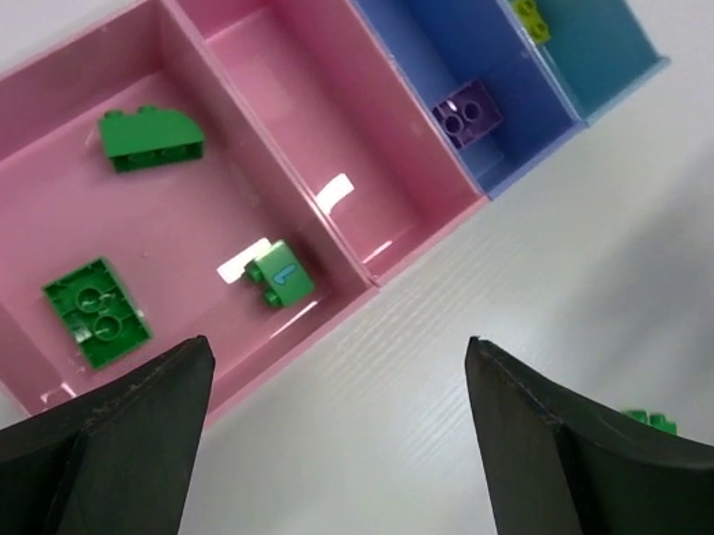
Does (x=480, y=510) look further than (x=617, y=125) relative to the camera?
No

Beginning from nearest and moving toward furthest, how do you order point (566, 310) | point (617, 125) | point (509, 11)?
point (509, 11) → point (566, 310) → point (617, 125)

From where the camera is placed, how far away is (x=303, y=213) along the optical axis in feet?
0.869

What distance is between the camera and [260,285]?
0.306m

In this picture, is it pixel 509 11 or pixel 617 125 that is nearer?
pixel 509 11

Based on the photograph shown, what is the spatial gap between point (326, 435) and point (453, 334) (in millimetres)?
99

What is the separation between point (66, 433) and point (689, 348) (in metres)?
0.421

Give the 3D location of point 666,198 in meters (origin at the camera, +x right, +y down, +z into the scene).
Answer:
(0.227, -0.050, 0.392)

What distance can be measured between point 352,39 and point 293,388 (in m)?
0.192

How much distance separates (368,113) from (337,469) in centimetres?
20.7

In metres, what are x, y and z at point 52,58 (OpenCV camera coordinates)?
(-0.130, -0.089, 0.231)

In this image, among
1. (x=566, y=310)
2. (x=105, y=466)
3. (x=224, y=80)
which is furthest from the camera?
(x=566, y=310)

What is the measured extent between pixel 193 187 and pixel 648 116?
326mm

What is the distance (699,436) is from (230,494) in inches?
13.05

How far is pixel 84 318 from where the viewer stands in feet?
0.856

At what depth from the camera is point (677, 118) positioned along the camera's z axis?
40.2 centimetres

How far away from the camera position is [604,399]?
14.32 inches

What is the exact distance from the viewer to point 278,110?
31.8 cm

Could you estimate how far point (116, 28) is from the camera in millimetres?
241

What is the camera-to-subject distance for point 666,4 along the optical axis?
16.09 inches

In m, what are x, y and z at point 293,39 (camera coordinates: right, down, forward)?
(-0.038, -0.135, 0.323)

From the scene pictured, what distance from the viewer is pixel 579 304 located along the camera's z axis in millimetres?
365

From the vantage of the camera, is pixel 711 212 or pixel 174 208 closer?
pixel 174 208
